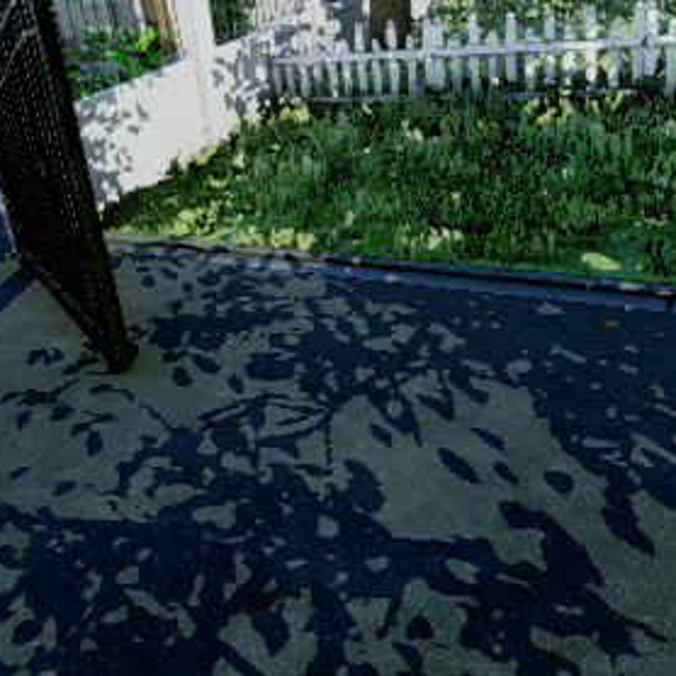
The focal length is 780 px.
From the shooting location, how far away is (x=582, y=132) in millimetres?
8611

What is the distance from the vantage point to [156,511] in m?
4.05

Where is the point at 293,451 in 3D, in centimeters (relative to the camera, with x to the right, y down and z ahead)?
(-27, 59, 440)

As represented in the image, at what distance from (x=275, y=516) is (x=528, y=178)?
467cm

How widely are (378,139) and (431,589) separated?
6271mm

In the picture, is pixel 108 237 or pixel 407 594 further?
pixel 108 237

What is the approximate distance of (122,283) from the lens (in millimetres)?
6556

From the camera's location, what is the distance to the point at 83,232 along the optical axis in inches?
196

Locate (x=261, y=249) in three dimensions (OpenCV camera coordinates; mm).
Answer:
(-702, -808, 6816)

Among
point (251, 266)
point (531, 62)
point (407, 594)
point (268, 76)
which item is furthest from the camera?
point (268, 76)

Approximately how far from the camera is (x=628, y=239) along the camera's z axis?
6.31 m

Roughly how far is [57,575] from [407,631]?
1.63m

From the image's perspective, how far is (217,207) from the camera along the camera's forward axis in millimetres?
8011

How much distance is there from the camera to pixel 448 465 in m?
4.21

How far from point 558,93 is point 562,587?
7.37m

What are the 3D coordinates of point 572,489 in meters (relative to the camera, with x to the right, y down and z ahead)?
(1.08, 0.68, 4.00)

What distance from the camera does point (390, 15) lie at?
39.0ft

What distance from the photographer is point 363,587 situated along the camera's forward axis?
11.7 ft

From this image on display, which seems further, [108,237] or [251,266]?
[108,237]

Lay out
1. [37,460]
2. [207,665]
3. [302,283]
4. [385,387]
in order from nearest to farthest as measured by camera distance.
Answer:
1. [207,665]
2. [37,460]
3. [385,387]
4. [302,283]

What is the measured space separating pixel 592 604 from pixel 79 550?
2296 mm

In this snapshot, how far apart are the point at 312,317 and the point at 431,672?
2.93 metres

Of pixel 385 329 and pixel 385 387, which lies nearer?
pixel 385 387
